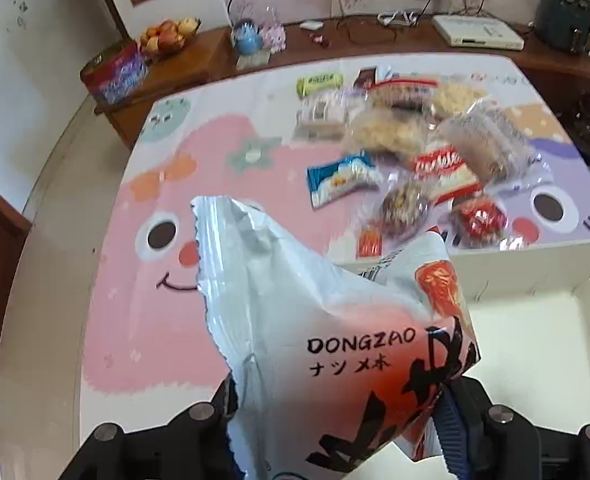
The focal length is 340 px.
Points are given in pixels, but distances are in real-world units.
dist the spot at (263, 309) to the spot at (376, 23)? Roughly is fine. Don't use digits.
=> One hundred forty-six centimetres
Which of these is closer to the viewer: the spot at (263, 309) or the spot at (515, 228)?
=> The spot at (263, 309)
Tell me how far it is between the spot at (308, 352) and the spot at (556, 162). Roughly is fine. Don't use digits.
=> Forty-three centimetres
Which has the larger distance to the camera, the spot at (364, 217) or the spot at (376, 23)?
=> The spot at (376, 23)
